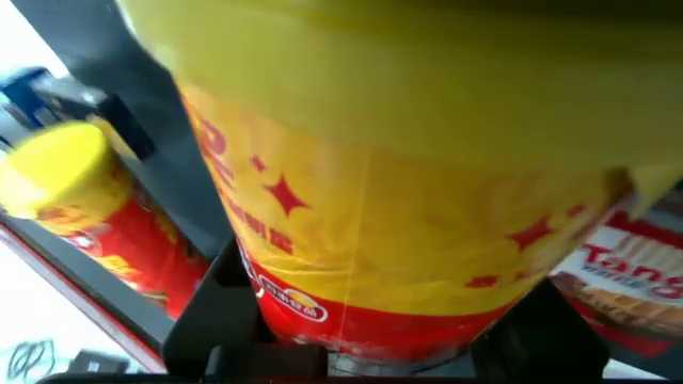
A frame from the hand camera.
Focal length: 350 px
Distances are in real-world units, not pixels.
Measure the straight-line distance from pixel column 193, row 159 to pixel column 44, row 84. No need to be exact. Roughly 234 millimetres.
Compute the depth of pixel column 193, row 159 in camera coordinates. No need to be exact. Roughly 563 millimetres.
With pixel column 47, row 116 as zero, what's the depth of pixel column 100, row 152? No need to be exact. Roughly -308 millimetres.
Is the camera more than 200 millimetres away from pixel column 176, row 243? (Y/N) Y.
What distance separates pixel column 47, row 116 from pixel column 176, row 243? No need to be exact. Roughly 432 millimetres.
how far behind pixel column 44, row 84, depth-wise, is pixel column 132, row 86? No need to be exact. Roughly 202 millimetres.
